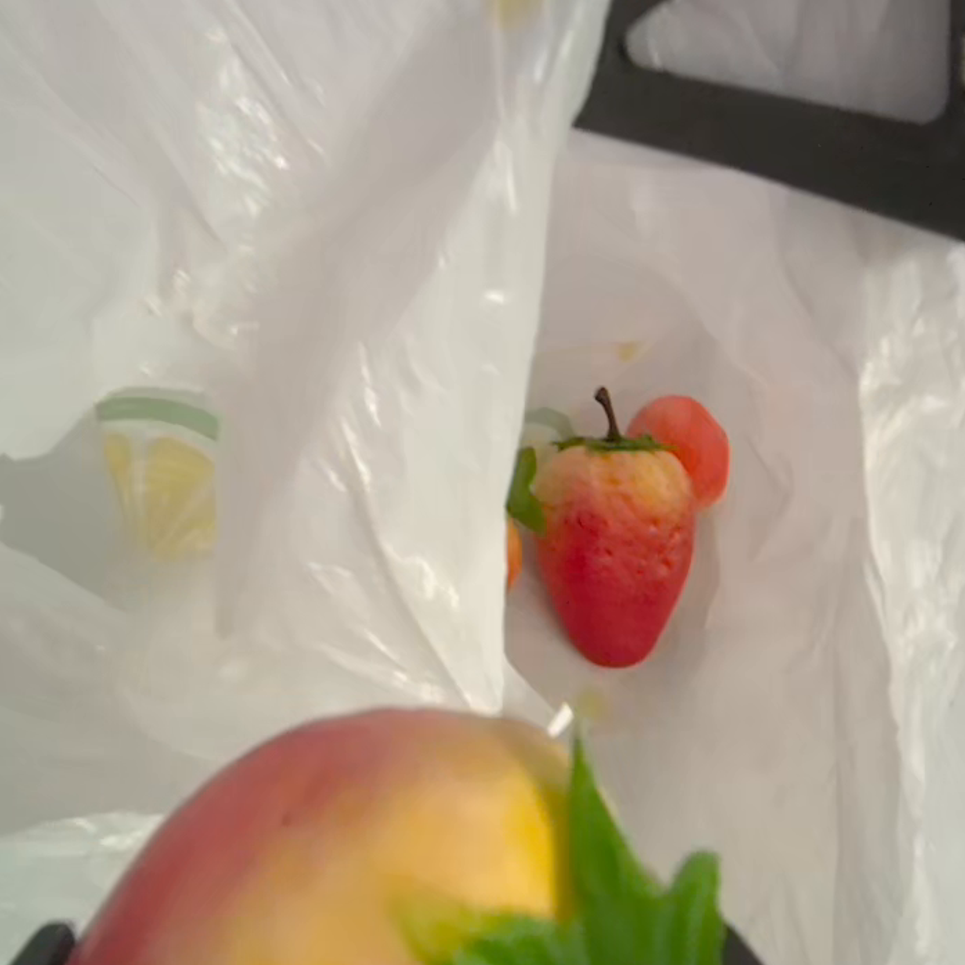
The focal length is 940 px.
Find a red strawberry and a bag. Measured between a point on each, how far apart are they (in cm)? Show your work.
Red strawberry: pixel (612, 493), depth ≈ 31.0 cm
Bag: pixel (197, 240), depth ≈ 17.0 cm
Offset across the image ≈ 11.9 cm
Depth offset = 31.0 - 17.0 = 14.0 cm
Total distance = √(offset across the image² + depth offset²) = √(11.9² + 14.0²) = 18.4 cm
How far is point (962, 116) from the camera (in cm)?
11.9
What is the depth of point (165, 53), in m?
0.161
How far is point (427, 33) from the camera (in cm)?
15.0
